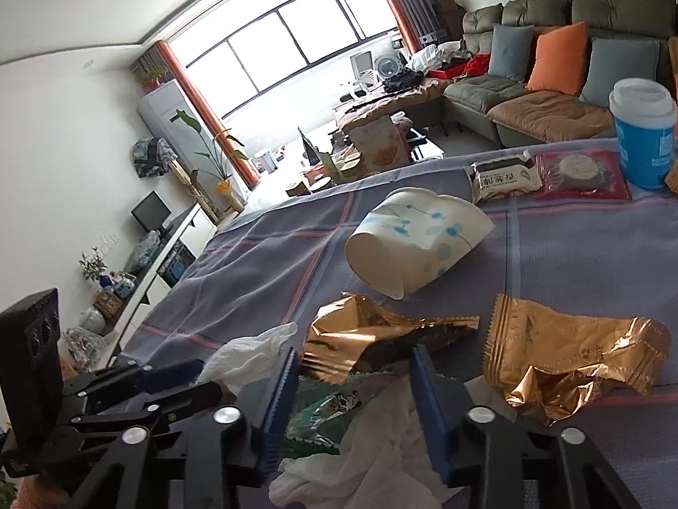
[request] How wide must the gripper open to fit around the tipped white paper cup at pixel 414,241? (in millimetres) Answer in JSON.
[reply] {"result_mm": 87}
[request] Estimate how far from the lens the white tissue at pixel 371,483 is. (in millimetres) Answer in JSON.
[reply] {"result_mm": 111}
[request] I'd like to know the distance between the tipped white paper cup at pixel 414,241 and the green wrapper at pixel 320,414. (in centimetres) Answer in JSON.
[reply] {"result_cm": 10.9}
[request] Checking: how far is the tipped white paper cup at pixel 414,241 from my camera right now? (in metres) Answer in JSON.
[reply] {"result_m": 0.185}
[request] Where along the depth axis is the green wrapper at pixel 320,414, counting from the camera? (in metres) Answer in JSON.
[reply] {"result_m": 0.143}
